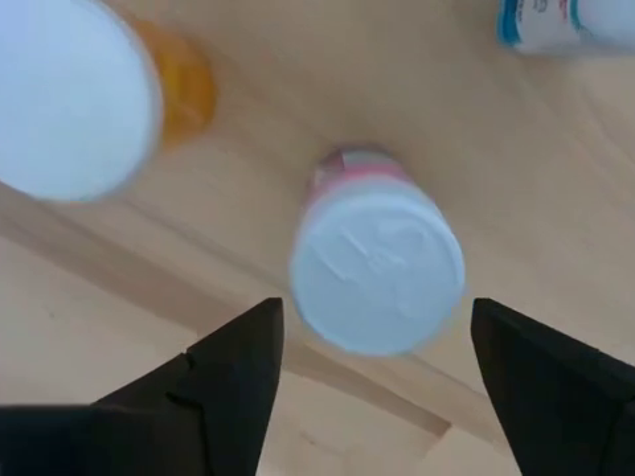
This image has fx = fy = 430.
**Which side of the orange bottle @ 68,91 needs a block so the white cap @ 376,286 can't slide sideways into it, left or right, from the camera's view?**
right

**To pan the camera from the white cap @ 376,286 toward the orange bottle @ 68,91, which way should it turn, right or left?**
left

